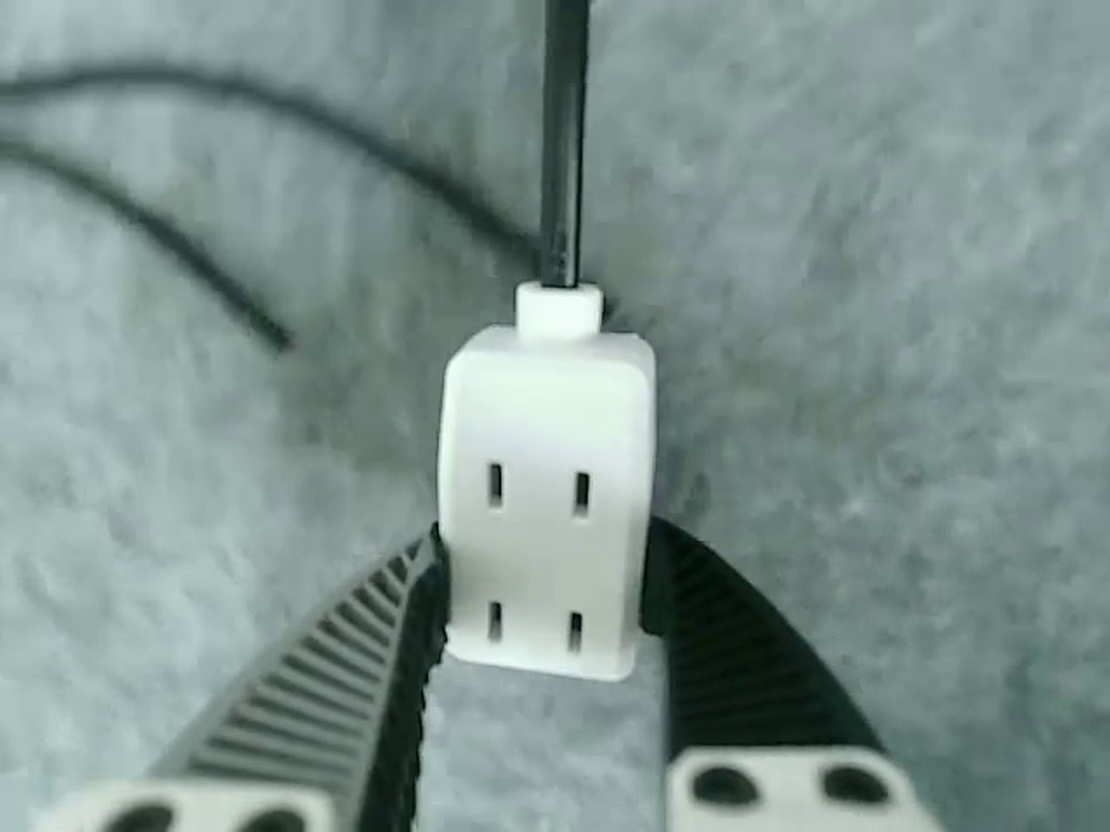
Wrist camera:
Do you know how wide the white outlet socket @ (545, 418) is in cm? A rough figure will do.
roughly 3 cm
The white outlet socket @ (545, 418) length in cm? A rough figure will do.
I'd say 6 cm.
